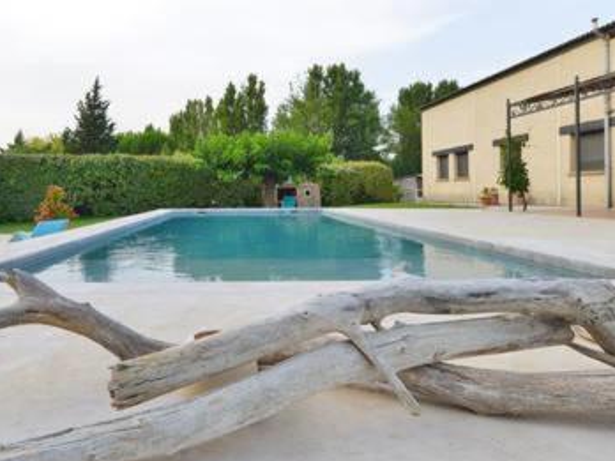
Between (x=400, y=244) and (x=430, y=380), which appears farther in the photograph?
(x=400, y=244)

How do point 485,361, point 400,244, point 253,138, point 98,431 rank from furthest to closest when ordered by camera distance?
1. point 253,138
2. point 400,244
3. point 485,361
4. point 98,431

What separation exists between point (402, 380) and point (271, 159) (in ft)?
71.7

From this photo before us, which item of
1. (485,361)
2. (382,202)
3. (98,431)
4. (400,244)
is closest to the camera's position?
(98,431)

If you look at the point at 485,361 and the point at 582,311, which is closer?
the point at 582,311

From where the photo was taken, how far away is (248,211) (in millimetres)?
21643

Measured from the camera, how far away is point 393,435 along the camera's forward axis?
2.39m

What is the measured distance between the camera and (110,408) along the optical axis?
8.55 ft

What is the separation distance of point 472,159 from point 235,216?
9.47 metres

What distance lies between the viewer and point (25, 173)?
1947cm

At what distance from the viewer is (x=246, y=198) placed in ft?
83.2

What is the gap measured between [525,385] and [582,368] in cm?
82

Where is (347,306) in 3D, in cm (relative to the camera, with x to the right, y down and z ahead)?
(14, 27, 243)

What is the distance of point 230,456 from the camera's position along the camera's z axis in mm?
2146

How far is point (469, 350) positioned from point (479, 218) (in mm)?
13586

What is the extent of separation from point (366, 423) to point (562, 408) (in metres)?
0.71

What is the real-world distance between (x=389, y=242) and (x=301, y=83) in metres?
31.7

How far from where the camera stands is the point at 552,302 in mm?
2649

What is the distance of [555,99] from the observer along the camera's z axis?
60.4 ft

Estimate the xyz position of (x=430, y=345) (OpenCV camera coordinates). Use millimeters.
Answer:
(448, 426, 2531)

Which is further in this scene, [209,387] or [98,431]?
[209,387]

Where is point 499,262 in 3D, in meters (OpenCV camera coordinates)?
(2.45, 0.42, 9.01)

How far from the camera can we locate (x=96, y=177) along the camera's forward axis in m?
21.1
